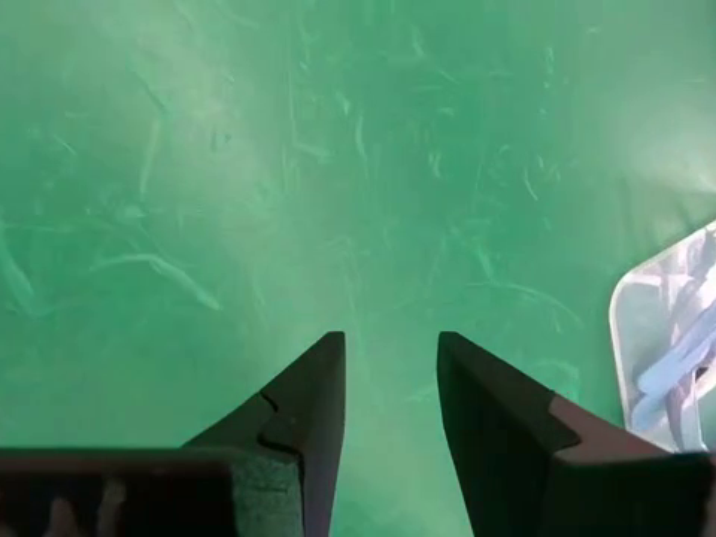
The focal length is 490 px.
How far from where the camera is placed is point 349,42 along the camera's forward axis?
0.654ft

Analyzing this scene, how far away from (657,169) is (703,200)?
5.7cm

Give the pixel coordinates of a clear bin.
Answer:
(639, 321)

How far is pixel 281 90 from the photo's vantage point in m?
0.189

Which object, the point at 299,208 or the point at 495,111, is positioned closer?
the point at 299,208

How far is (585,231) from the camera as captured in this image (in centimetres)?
28.0

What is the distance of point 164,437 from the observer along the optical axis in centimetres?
18.5

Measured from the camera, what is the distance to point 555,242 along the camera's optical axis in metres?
0.270

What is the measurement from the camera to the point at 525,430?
64 mm

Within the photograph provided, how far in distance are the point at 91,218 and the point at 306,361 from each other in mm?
117

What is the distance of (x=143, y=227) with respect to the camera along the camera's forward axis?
172mm

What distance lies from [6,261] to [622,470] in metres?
0.178

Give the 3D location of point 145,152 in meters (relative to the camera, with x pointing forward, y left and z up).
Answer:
(0.169, 0.075, 0.041)

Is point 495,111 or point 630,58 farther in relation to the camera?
point 630,58

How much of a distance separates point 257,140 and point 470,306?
0.436 ft

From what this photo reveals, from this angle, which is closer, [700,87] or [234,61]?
[234,61]

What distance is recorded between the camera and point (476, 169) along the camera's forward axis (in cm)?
23.8

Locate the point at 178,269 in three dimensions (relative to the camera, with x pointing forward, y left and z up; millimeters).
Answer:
(179, 67, 0)
